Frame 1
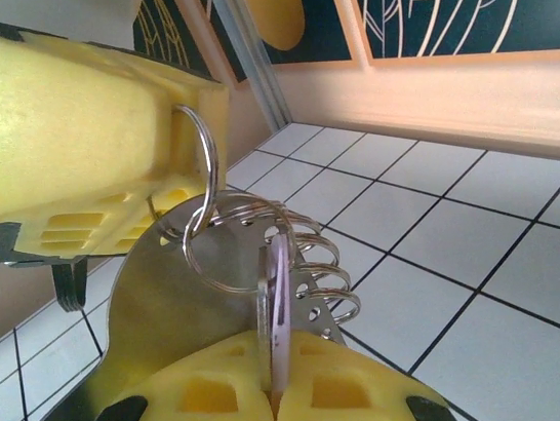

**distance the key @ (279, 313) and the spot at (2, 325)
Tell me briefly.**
About 738 millimetres apart.

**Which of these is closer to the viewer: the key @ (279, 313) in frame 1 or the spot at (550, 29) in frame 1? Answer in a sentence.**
The key @ (279, 313) in frame 1 is nearer the lens.

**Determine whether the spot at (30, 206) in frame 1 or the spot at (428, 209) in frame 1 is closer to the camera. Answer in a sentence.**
It looks like the spot at (30, 206) in frame 1 is nearer.

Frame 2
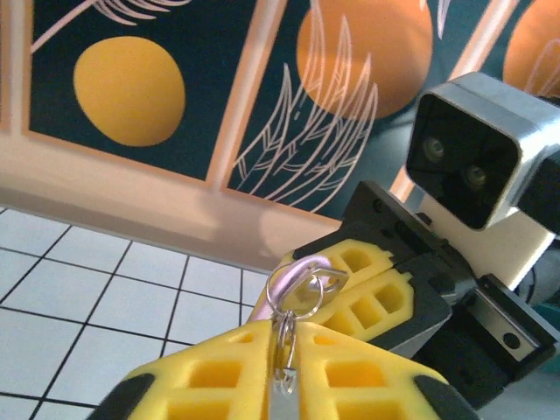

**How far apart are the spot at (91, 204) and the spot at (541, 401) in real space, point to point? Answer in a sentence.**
The distance is about 900 millimetres.

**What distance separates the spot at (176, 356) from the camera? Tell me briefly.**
Close to 72 millimetres.

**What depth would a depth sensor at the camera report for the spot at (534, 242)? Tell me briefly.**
Close to 125 millimetres.

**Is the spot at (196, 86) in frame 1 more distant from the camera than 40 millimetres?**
Yes

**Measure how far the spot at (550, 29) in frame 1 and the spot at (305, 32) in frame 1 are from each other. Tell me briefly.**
About 360 millimetres.

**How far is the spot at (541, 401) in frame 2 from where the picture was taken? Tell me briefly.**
Looks like 615 millimetres.

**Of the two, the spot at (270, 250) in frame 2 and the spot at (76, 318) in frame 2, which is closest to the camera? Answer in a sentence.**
The spot at (76, 318) in frame 2 is nearer the lens.

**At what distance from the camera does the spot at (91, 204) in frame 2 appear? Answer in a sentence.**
That's 655 millimetres.

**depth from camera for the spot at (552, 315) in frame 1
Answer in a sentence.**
I'd say 321 millimetres.

